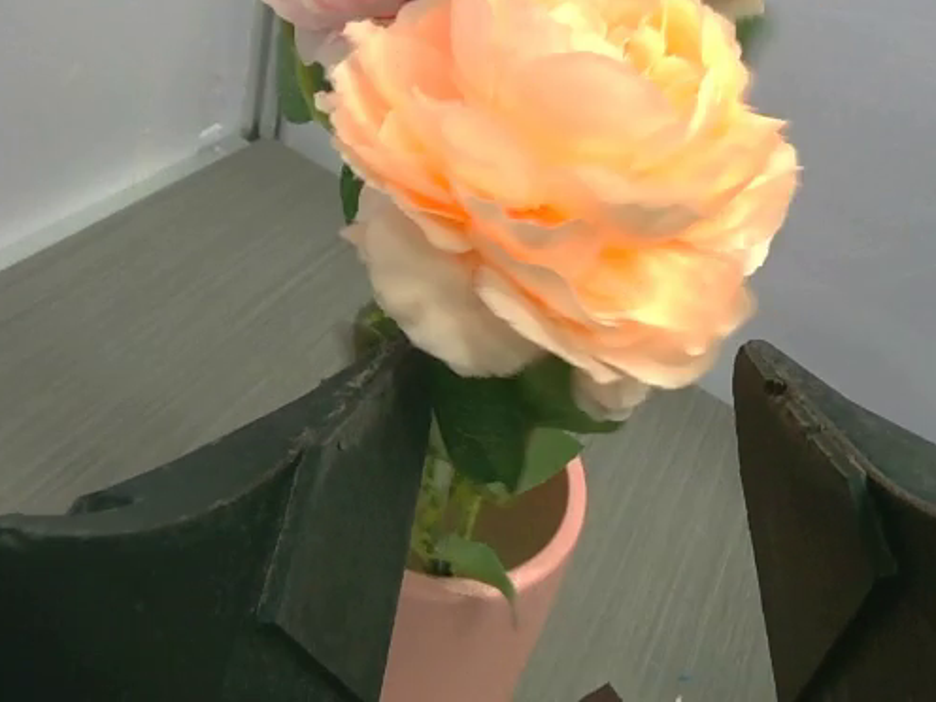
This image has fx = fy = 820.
you're the gripper. is the salmon-pink vase less than 0.3 m from your fingertips? yes
How far across, left or right, is the peach rose at 555,144 from the jaws (meters)? left 0.002
